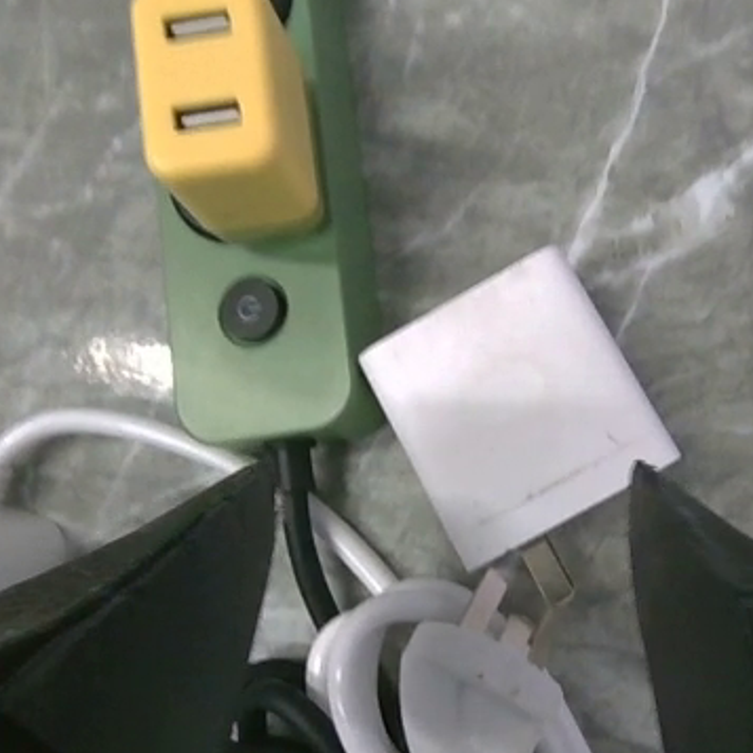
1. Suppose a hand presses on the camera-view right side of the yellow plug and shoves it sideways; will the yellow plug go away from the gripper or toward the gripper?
away from the gripper
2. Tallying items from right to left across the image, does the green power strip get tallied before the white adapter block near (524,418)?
no
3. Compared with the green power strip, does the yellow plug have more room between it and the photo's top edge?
no
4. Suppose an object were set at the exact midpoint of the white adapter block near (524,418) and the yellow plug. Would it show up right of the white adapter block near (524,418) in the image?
no
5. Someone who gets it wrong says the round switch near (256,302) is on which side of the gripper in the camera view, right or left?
right
